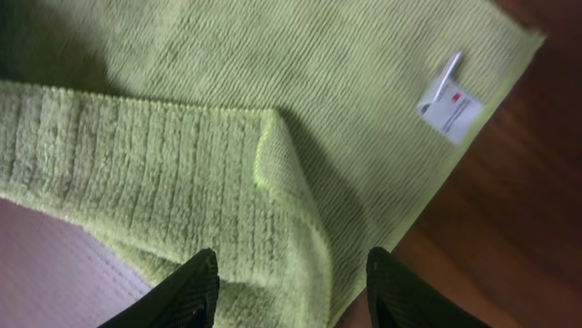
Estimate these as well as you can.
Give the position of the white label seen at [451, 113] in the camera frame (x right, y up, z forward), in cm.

(7.2, 2.2, 13.0)

